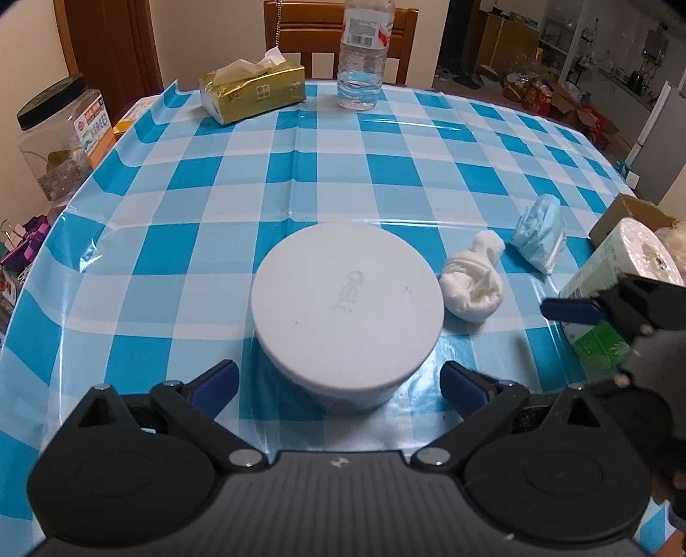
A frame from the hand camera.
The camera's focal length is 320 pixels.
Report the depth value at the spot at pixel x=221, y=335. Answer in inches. It's about 8.5 inches away.
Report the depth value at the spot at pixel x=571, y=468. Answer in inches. It's about 1.8 inches away.
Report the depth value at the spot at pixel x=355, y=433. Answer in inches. It's about 7.4 inches away.
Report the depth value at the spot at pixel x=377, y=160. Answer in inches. It's about 13.6 inches away.
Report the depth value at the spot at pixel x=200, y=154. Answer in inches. It's about 13.2 inches away.
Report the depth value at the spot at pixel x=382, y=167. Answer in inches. It's about 13.2 inches away.
